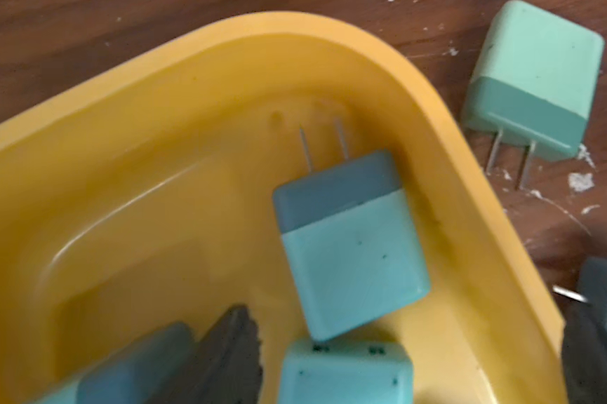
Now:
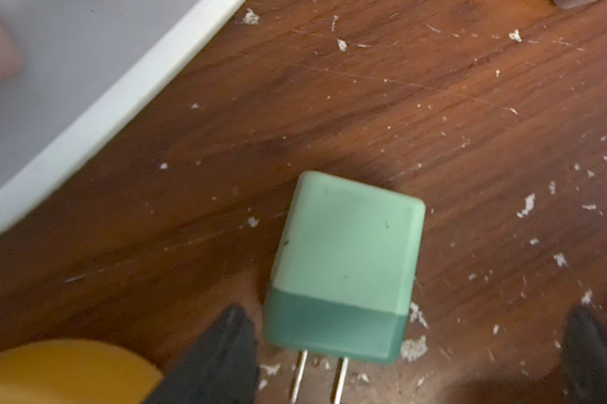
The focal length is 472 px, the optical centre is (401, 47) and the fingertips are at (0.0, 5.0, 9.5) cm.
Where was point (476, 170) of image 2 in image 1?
out of view
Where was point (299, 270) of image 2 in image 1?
[502, 64]
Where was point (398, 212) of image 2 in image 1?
[581, 39]
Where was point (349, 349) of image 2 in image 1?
[538, 133]
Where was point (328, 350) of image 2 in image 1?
[520, 132]
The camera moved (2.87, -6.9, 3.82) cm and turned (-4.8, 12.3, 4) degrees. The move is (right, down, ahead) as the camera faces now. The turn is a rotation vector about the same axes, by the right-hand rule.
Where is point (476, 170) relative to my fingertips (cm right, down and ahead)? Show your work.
Same point in image 1: out of view, so can't triangulate
Depth by eye ≈ 18.2 cm
Right of the camera ≈ 2.9 cm
Down from the camera ≈ 4.4 cm
From the fingertips = (right, down, depth) − fingertips = (2.9, 4.4, 18.2) − (0.0, 5.0, 9.5) = (2.9, -0.6, 8.7) cm
Between the fingers? no
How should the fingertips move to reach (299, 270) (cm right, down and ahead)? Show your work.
Same point in image 1: (502, 64)
Lens distortion: small
Without the rotation = (502, 64) rotated by (4.8, -12.3, -4) degrees = (399, 21)
Disparity in y = 21 − 270 = -249 px
Pixels from centre = 21 − 47 = -26 px
Depth = (focal length × move down − pixels from centre × move ahead) ÷ disparity = (472 × (-6.9) − (-26) × 3.82) ÷ (-249) = (-3256.8 − (-99.32)) ÷ (-249) = -3157.48 ÷ (-249) = 12.7 cm
Right of the camera ≈ -2.7 cm
Down from the camera ≈ 5.6 cm
From the fingertips = (right, down, depth) − fingertips = (-2.7, 5.6, 12.7) − (0.0, 5.0, 9.5) = (-2.7, 0.6, 3.2) cm
Between the fingers? no
